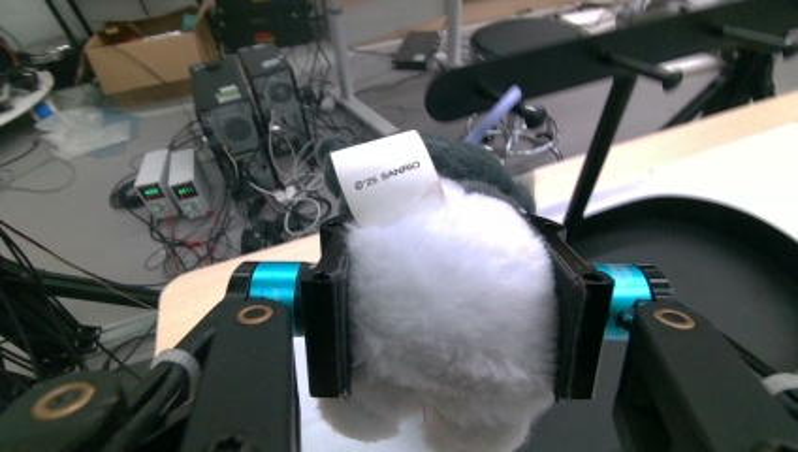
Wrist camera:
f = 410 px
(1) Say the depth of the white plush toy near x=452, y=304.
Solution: 7.8 centimeters
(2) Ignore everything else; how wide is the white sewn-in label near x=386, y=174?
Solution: 2.1 centimeters
